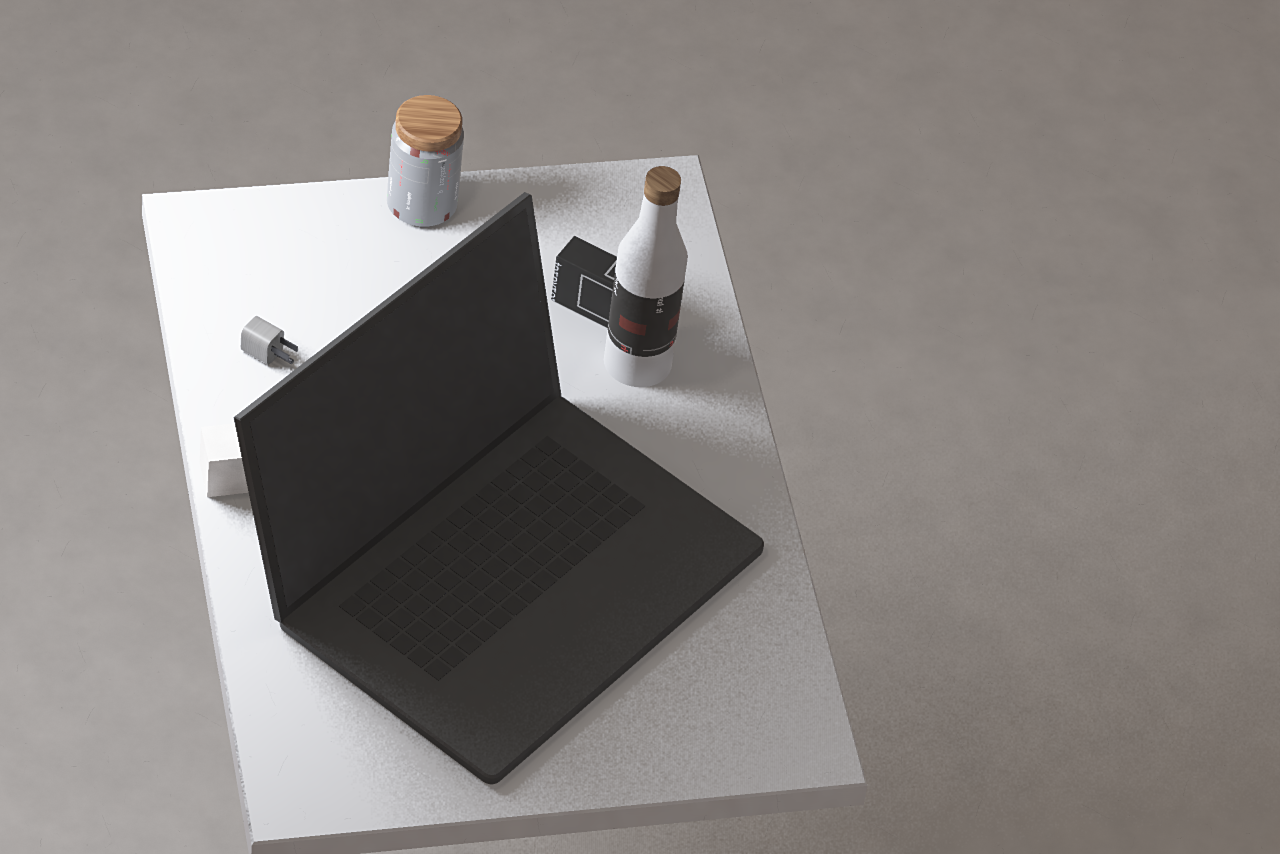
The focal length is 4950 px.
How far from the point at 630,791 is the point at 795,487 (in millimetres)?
1471

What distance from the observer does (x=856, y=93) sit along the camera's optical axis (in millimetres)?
5876

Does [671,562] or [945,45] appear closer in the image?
[671,562]

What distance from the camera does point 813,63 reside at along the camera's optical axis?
590.2 centimetres

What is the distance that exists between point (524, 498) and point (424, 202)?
12.97 inches

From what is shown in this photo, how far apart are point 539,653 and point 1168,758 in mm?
1349

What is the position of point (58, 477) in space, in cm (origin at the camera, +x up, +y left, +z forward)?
(-5.5, 63.1, 537.4)

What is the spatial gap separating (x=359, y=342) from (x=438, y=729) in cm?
32.1

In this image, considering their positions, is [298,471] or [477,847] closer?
[298,471]

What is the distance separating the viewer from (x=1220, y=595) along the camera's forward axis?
5.42 metres

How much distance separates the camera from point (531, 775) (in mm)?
4023

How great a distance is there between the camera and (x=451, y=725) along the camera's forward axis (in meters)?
4.03

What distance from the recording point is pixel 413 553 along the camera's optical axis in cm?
414.7

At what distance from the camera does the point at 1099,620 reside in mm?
5380

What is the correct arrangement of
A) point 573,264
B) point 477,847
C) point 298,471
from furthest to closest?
point 477,847 > point 573,264 > point 298,471

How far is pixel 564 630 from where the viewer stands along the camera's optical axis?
161.77 inches

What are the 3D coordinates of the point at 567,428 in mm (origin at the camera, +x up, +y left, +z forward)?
(-1, 62, 4255)
